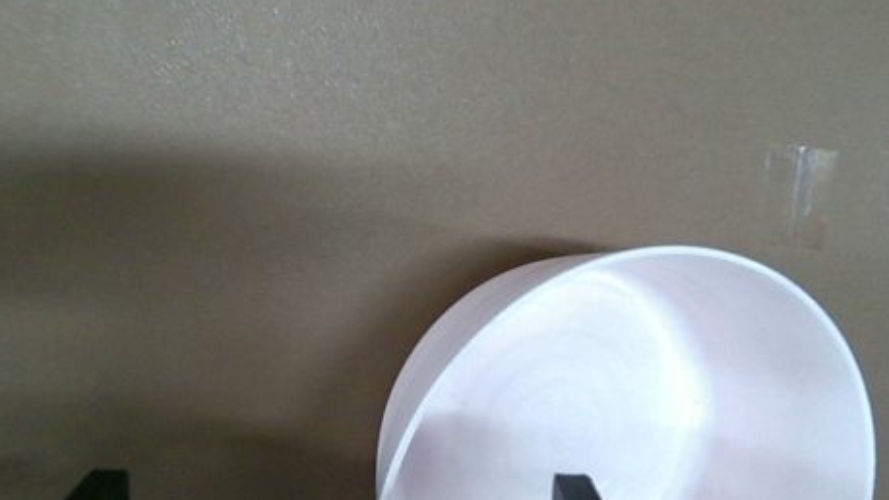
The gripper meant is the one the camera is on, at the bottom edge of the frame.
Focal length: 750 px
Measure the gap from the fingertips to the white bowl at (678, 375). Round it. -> About 10 cm.
